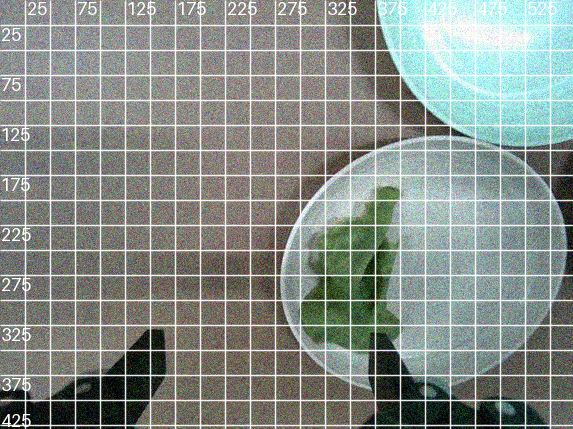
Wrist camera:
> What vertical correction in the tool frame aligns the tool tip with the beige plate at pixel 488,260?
2.2 cm up
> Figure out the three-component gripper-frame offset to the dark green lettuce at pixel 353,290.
5.2 cm to the right; 1.1 cm up; 5.8 cm forward
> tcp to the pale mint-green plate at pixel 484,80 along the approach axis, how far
Approx. 6.6 cm
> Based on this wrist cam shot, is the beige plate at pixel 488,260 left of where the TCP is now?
No
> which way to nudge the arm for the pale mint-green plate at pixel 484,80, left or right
Right
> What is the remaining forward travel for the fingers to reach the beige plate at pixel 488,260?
Approx. 9.6 cm
